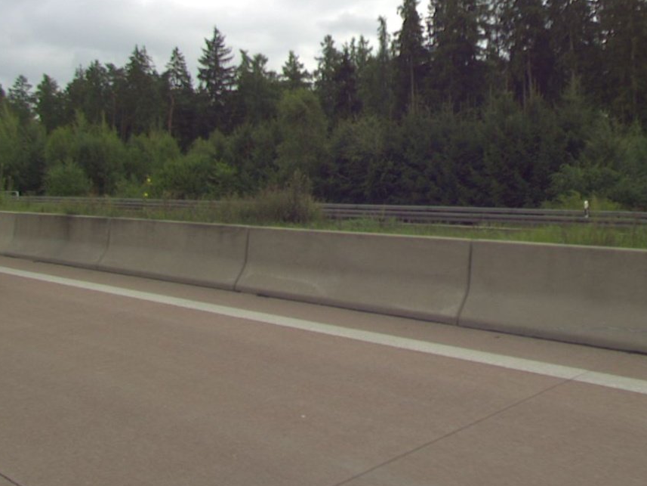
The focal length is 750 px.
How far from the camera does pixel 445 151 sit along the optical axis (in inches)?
1930

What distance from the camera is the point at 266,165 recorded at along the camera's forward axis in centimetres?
6301

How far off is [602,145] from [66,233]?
125ft

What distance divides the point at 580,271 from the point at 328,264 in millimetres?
3149

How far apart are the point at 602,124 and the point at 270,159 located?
2931 cm

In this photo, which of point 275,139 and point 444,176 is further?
point 275,139

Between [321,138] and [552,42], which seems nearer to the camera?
[321,138]

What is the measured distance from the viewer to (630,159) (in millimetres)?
45129

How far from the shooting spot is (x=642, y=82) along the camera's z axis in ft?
233

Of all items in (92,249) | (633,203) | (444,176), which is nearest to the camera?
(92,249)

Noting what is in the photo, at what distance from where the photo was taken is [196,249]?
10.7m

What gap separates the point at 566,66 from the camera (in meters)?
72.8

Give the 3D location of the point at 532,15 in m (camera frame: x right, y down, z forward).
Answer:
(21.51, -22.66, 74.38)

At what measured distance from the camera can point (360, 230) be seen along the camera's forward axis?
944cm

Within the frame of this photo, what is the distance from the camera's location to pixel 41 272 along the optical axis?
40.9 ft

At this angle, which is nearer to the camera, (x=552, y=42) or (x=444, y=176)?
(x=444, y=176)

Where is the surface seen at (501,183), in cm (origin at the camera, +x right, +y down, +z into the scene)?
(1114, -358, 4614)

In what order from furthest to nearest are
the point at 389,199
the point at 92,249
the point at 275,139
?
the point at 275,139, the point at 389,199, the point at 92,249

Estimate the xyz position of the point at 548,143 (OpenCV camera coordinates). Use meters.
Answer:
(13.60, -5.77, 44.25)

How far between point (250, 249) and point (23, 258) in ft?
20.5

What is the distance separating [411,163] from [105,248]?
4107cm

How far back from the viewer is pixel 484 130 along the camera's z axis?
153ft

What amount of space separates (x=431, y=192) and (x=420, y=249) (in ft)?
138
